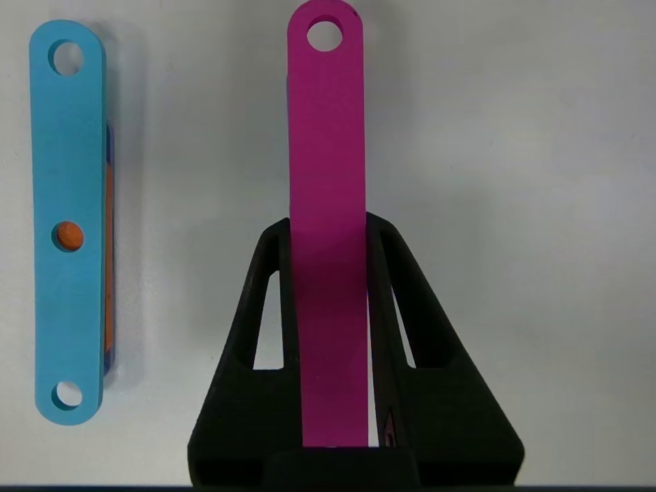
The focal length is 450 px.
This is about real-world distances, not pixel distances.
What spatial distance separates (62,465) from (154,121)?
125 mm

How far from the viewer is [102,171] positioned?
124 millimetres

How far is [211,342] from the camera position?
14.8 cm

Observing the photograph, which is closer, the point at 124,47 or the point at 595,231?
the point at 124,47

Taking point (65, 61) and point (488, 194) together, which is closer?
point (65, 61)

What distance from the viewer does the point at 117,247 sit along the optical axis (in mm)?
140

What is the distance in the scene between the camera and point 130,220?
0.455ft

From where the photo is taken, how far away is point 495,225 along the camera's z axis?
0.500ft

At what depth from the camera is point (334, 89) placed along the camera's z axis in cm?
12.0

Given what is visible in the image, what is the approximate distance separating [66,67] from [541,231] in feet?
0.516

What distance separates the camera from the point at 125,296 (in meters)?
0.143

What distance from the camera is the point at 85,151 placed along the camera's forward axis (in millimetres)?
122

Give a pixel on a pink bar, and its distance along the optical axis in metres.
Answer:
(325, 137), 0.121 metres

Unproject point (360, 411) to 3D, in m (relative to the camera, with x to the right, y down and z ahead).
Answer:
(0.009, 0.049, 0.131)

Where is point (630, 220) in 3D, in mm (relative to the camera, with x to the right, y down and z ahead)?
(101, -9, 157)

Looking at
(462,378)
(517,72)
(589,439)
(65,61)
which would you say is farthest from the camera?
(589,439)

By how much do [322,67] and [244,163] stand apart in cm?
3.9

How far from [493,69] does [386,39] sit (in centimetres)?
3.5
